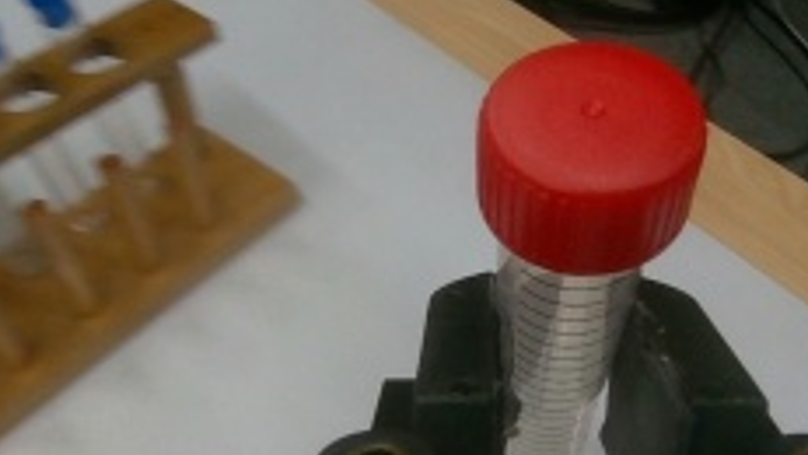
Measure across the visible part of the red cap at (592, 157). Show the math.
True size ~ 1.8 cm
Opposite edges: (592, 43), (592, 271)
Apparent size = 271 - 43 = 228 px
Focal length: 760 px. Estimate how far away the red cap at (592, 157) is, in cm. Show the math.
Distance = focal length * true size / apparent size = 760 * 1.8 / 228 = 6.0 cm
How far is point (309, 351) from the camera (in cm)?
31.1
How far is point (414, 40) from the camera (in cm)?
45.1
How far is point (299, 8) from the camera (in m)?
0.46
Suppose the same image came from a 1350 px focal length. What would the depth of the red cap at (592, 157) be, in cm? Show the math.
Distance = focal length * true size / apparent size = 1350 * 1.8 / 228 = 10.7 cm
